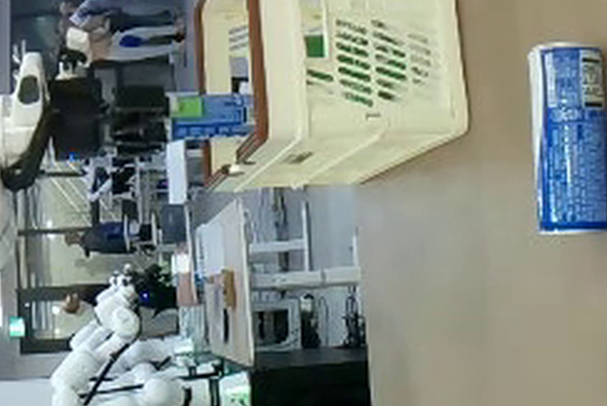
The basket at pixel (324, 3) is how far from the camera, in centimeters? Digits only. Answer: 79
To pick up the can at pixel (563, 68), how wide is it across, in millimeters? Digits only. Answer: 51
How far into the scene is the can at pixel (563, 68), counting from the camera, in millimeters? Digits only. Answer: 592
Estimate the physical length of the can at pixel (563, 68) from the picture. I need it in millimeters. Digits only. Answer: 132
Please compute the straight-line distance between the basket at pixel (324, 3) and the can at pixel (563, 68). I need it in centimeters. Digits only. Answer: 28
